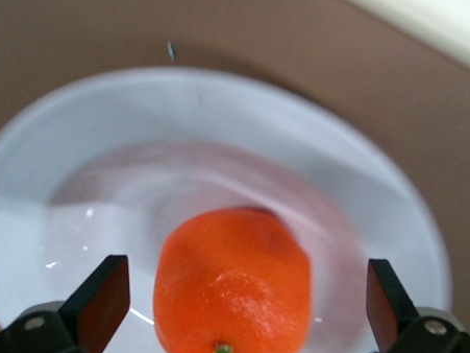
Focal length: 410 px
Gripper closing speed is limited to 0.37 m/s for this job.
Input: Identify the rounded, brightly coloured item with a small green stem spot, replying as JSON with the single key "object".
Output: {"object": "orange"}
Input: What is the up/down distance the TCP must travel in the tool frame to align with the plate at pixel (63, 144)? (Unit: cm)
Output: 5.4cm up.
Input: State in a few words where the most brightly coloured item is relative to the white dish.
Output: inside the white dish
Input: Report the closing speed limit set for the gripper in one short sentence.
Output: The gripper's closing speed limit is 0.37 m/s.
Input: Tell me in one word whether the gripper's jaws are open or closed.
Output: open
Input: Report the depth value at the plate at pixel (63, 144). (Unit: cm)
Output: Around 17.3cm.
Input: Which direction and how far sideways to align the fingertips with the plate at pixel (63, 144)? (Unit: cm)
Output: 8.1cm to the left.
